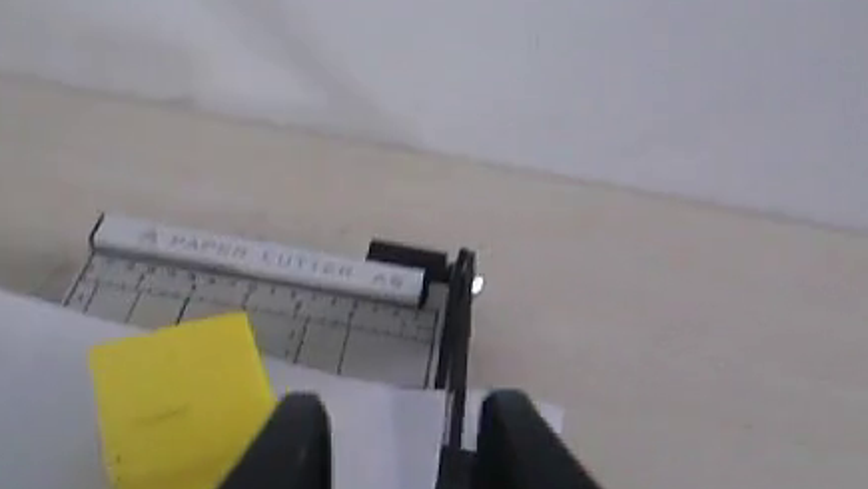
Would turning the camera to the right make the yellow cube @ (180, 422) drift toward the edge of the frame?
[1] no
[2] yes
[2]
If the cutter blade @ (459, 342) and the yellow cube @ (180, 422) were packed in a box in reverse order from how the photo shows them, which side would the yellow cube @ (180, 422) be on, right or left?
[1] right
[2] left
[1]
